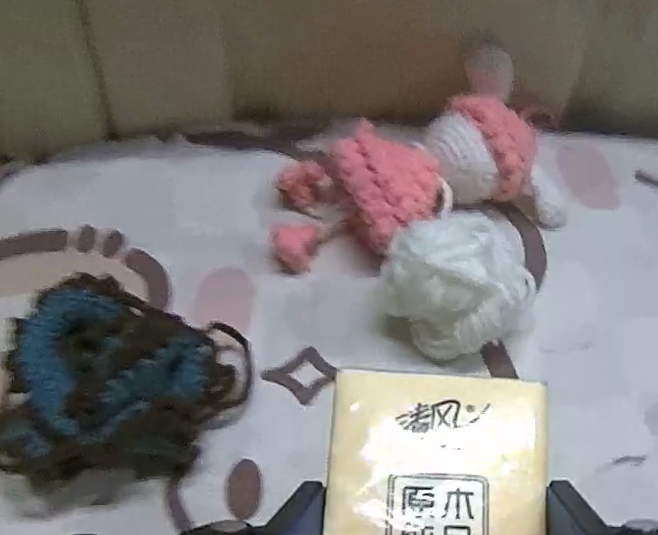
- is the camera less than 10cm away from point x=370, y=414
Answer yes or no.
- No
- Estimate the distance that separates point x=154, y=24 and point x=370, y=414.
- 243mm
